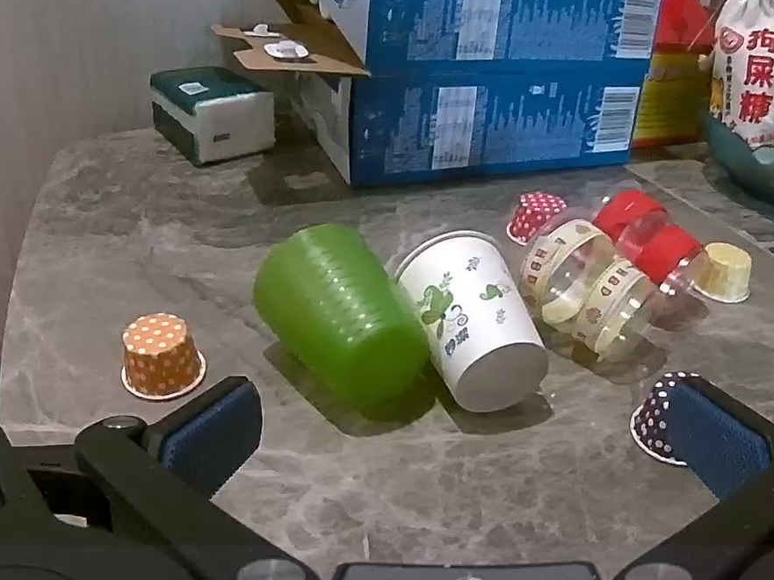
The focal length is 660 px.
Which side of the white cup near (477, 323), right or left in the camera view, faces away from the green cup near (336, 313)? right
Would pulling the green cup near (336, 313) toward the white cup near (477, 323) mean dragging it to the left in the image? no
